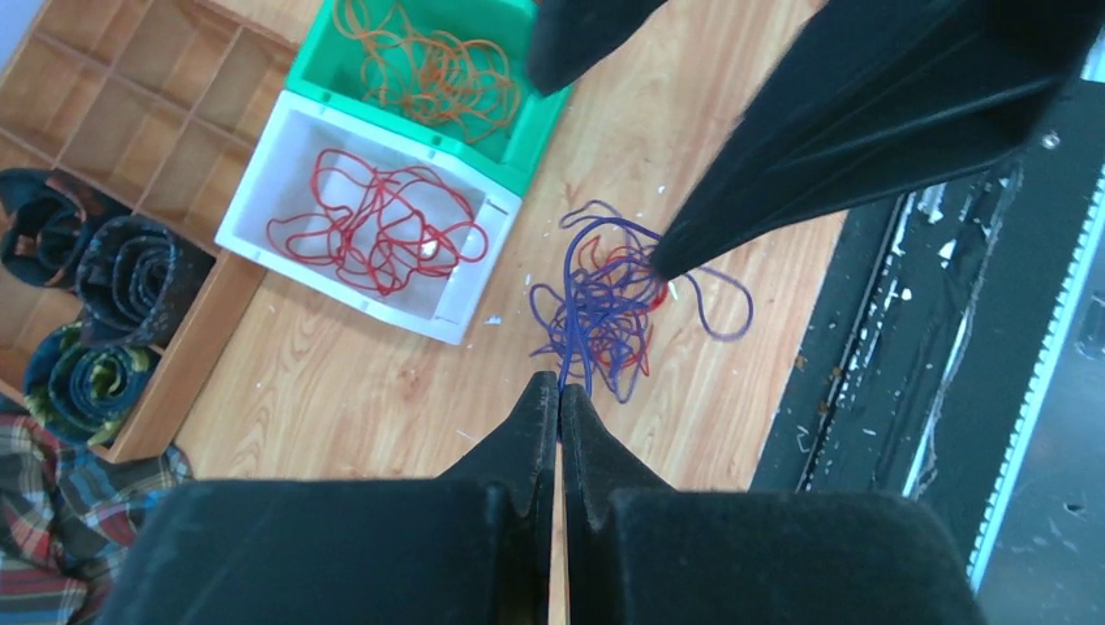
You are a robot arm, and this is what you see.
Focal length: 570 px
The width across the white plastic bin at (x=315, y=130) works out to 11.8 cm.
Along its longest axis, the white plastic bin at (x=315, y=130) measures 18.5 cm.
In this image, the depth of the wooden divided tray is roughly 47.4 cm.
